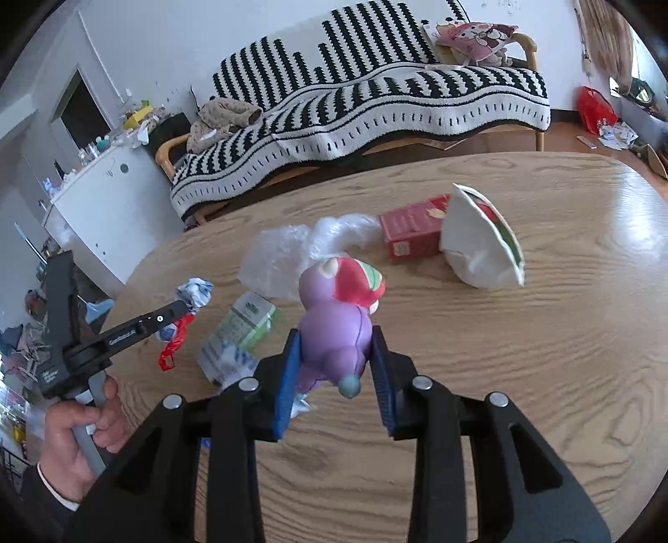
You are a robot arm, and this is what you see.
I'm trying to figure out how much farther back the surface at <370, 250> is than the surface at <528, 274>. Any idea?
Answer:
The surface at <370, 250> is farther by 8.5 centimetres.
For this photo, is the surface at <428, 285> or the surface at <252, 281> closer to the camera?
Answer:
The surface at <428, 285> is the nearer one.
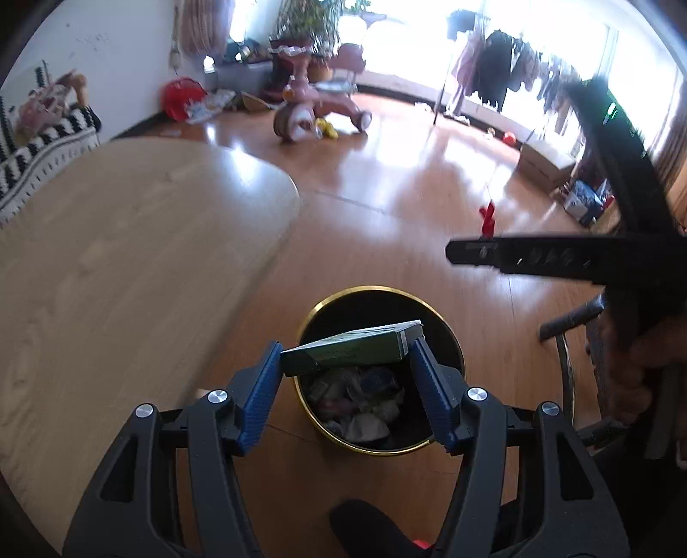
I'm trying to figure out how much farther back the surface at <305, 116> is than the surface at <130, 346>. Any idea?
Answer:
The surface at <305, 116> is farther by 107.3 centimetres.
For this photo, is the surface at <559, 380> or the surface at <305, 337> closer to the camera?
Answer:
The surface at <305, 337> is the nearer one.
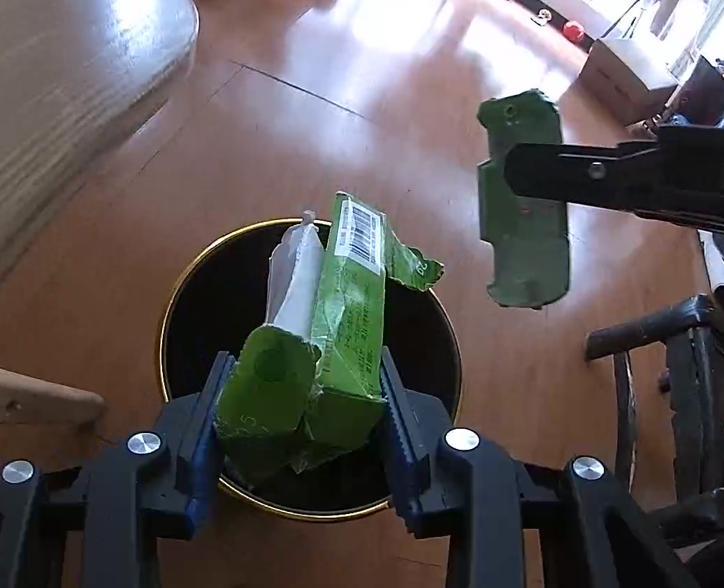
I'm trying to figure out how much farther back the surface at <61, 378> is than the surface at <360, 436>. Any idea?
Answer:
The surface at <61, 378> is farther by 33.9 centimetres.
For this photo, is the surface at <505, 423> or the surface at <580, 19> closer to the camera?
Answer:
The surface at <505, 423> is the nearer one.
